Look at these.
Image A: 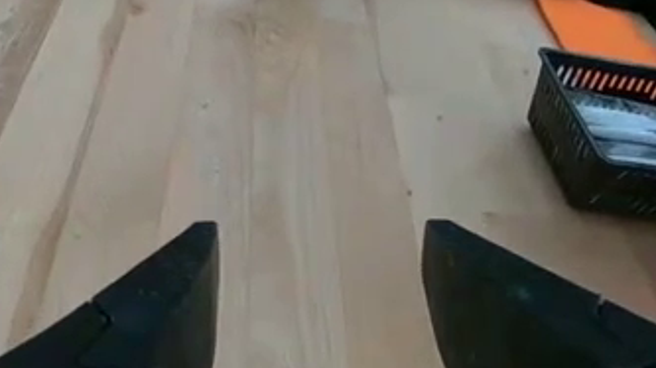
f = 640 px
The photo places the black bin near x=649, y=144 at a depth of 16.4 in.
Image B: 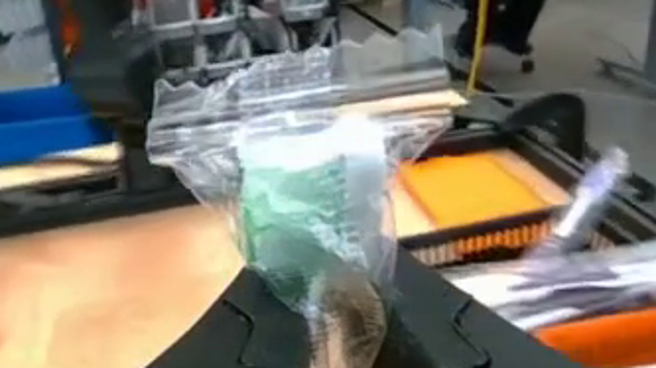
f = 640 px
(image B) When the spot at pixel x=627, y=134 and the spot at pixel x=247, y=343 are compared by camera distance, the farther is the spot at pixel x=627, y=134.
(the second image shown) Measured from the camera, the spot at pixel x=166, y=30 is 80.9 in away.
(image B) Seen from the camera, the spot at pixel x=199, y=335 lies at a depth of 2.6 in.
